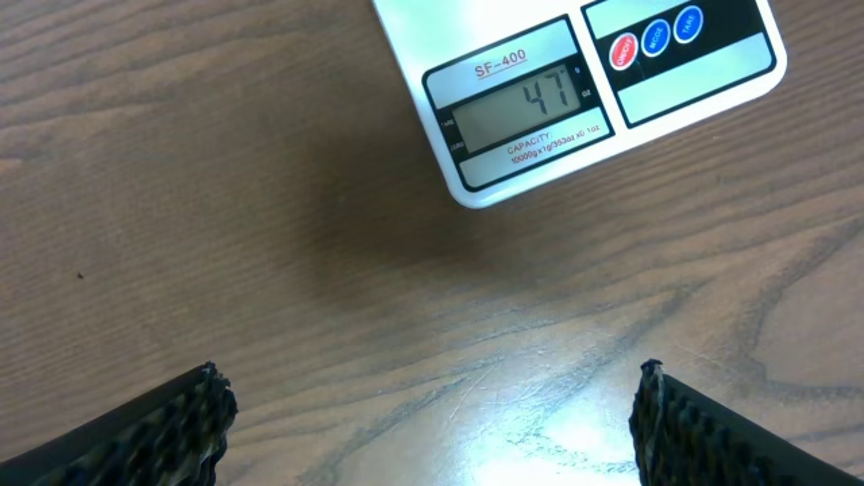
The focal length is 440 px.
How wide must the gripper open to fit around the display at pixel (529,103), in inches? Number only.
0.8

